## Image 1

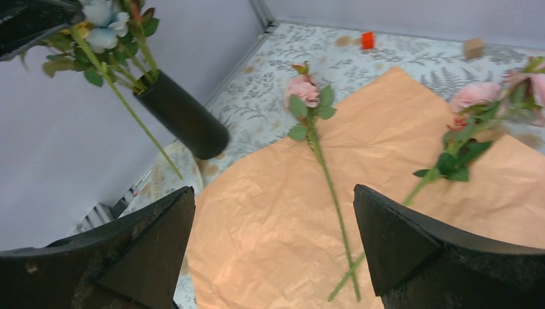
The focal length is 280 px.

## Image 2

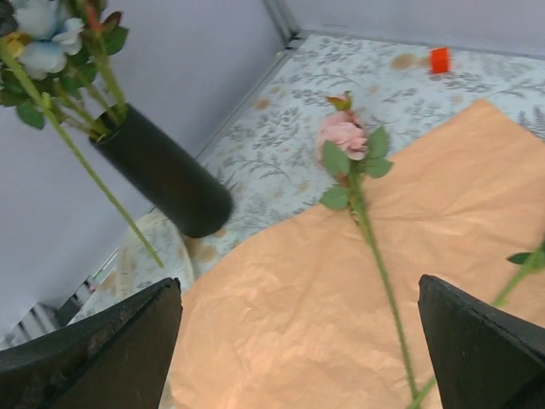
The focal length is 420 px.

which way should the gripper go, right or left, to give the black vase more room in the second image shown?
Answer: right
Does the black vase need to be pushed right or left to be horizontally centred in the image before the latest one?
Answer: right
